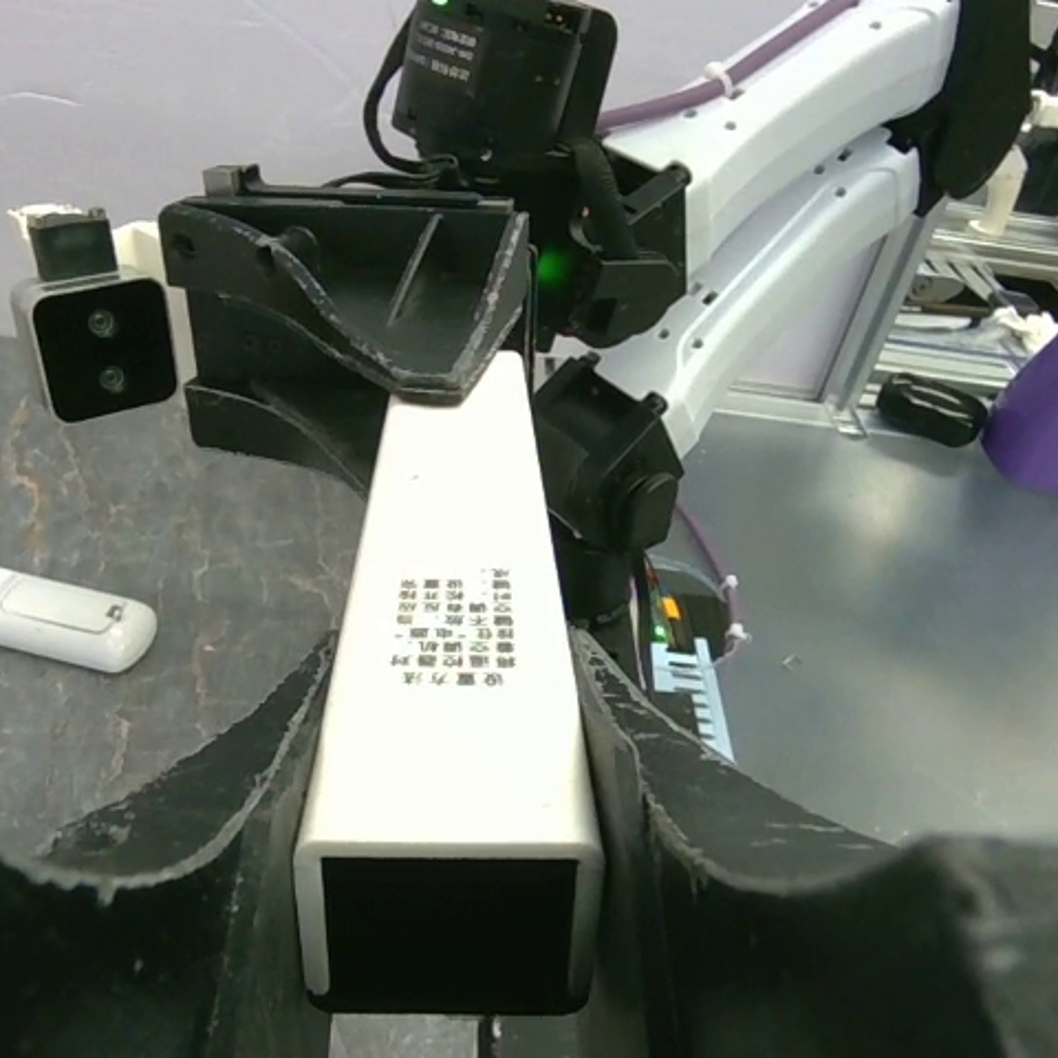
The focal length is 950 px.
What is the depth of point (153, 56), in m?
0.672
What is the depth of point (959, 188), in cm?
50.3
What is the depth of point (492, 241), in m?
0.239
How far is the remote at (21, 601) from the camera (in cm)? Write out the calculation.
Real size ≈ 3.9 cm
Edge pixels: (10, 647), (28, 576)
Size in the image = √((28 − 10)² + (647 − 576)²) = 73 px
Distance = focal length × real size / size in the image = 950 × 3.9 / 73 = 50.8 cm
